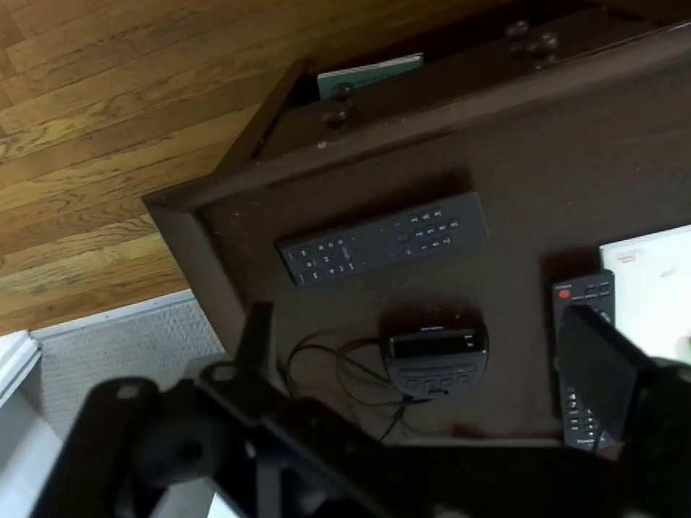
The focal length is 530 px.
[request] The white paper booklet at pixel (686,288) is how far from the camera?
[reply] The camera is 460 millimeters from the white paper booklet at pixel (686,288).
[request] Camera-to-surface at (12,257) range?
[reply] About 1331 millimeters.
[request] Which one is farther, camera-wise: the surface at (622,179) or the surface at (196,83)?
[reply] It would be the surface at (196,83).
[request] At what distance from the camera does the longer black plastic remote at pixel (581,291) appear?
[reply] About 451 millimeters from the camera.
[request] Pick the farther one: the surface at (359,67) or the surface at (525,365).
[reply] It would be the surface at (359,67).
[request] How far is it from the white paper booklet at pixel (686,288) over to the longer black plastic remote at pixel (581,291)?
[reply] That's roughly 90 millimeters.
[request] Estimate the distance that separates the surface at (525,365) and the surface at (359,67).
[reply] Somewhere around 521 millimeters.
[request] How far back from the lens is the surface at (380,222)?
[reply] About 437 millimeters.
